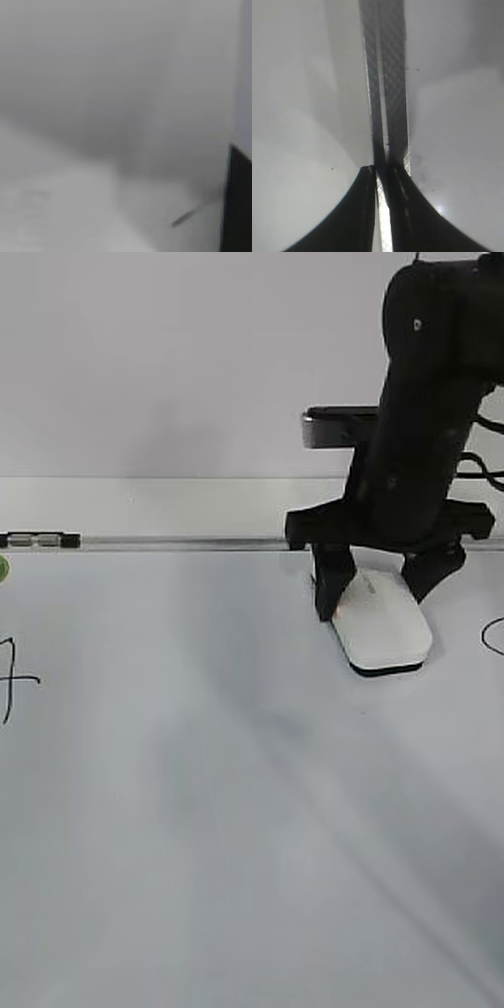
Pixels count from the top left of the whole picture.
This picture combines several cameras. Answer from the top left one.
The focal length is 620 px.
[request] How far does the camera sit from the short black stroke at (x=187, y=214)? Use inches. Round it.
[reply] 4 in
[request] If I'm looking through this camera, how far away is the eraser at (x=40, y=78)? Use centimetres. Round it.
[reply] 9 cm
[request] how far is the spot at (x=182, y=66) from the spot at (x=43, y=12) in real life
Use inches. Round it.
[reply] 1 in
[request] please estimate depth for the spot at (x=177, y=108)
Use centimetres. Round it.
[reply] 10 cm
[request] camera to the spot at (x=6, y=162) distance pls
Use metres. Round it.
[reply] 0.10 m
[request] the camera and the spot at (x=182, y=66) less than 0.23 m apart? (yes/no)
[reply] yes
